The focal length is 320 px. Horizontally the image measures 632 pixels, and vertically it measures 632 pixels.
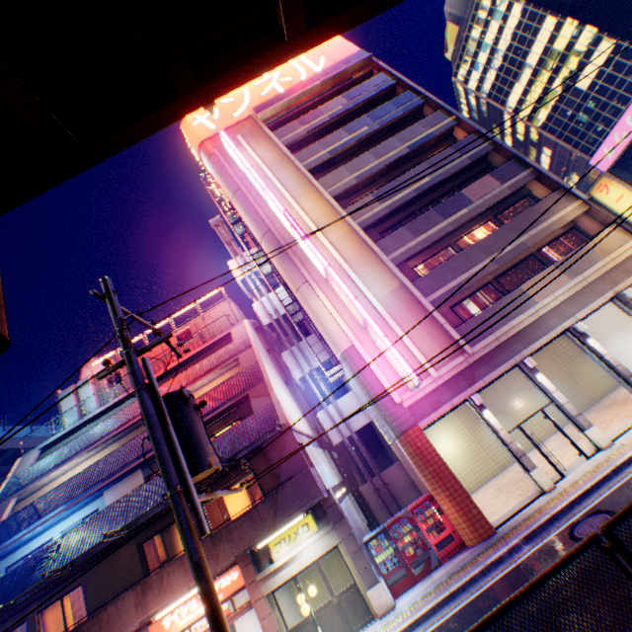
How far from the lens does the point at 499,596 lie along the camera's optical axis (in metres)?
8.54

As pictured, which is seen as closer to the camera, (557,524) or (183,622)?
(557,524)

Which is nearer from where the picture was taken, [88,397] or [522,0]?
[88,397]

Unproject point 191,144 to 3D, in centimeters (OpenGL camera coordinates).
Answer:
(-1013, 1389, -2562)

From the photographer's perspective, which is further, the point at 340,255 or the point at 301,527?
the point at 340,255

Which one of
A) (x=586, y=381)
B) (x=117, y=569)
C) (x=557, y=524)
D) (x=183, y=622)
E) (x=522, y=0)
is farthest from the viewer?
(x=522, y=0)

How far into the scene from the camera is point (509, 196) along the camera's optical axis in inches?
752

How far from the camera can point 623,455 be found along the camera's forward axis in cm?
1080

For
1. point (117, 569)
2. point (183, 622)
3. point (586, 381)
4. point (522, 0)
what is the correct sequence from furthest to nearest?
1. point (522, 0)
2. point (586, 381)
3. point (117, 569)
4. point (183, 622)

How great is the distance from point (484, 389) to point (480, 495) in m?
6.51

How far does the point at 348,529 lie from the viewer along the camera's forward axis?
1245cm

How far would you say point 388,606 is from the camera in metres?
11.3

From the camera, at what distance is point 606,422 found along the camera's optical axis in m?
14.8

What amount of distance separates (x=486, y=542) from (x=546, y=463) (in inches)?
236

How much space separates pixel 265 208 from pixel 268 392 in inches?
457

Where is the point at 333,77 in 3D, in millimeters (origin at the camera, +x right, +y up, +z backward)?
(1317, 18171, -24078)

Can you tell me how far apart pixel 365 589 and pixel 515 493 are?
7658mm

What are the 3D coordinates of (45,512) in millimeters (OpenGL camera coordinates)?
(-13622, -9886, -15938)

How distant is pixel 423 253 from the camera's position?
60.4 ft

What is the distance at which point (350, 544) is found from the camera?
40.1 feet

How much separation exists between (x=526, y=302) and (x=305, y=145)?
18512 mm

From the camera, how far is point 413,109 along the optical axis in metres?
21.8

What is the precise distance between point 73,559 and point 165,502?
3.32 metres
